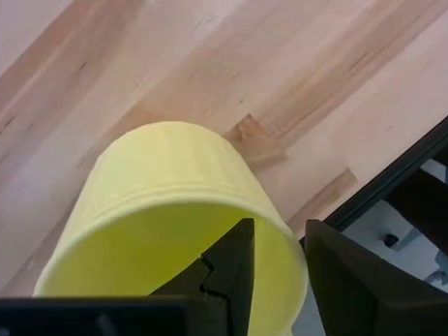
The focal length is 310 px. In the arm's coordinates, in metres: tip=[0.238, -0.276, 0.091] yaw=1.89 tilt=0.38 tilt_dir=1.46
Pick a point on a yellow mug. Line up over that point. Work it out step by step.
Yellow mug: at (173, 189)
Going straight down, the gripper lands at: (230, 158)
Gap right in the image ~ -0.034 m
Gap up in the image ~ 0.023 m (measured in the arm's xy plane; from this camera angle, the point appears below the landing spot)
Image right, in the arm's axes = (cos(yaw), sin(yaw)) = (cos(1.89), sin(1.89)) = (-0.314, 0.949)
Image up, in the arm's axes = (-sin(yaw), cos(yaw)) = (-0.949, -0.314)
Move = gap right * image right + gap up * image up = -0.034 * (-0.314, 0.949) + 0.023 * (-0.949, -0.314) = (-0.011, -0.039) m
Goal = tip + move = (0.238, -0.276) + (-0.011, -0.039) = (0.227, -0.315) m
Length of the move = sqrt((-0.011)**2 + (-0.039)**2) = 0.041 m
Lined up to begin with (within 0.02 m)? 0.041 >= 0.02, so no
